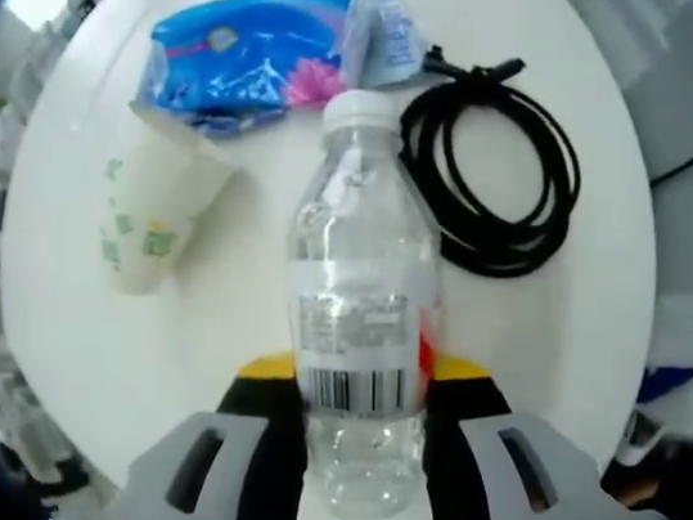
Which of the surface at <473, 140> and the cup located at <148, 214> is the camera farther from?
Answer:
Probably the surface at <473, 140>.
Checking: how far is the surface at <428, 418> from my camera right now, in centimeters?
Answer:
7.3 centimeters from the camera.
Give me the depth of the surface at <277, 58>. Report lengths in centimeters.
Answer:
11.3 centimeters from the camera.
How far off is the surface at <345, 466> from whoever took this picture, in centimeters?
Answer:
That's 7.3 centimeters.
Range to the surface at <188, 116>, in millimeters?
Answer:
130 millimeters.
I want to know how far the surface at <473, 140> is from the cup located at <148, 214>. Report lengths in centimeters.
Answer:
About 16.3 centimeters apart.
